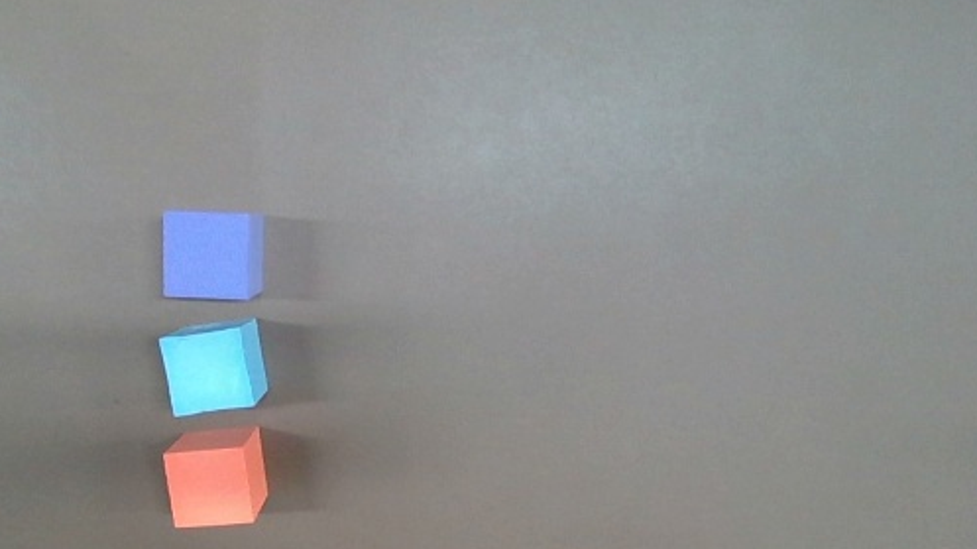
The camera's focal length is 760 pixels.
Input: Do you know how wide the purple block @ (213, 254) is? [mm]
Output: Something like 72 millimeters.
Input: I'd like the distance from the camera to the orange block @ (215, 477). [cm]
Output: 57.5 centimeters, roughly.
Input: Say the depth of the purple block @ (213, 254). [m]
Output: The purple block @ (213, 254) sits about 0.538 meters away.
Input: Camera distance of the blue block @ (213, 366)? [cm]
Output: It's 55.1 centimeters away.
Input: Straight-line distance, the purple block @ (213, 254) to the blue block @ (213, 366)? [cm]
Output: Somewhere around 8.0 centimeters.
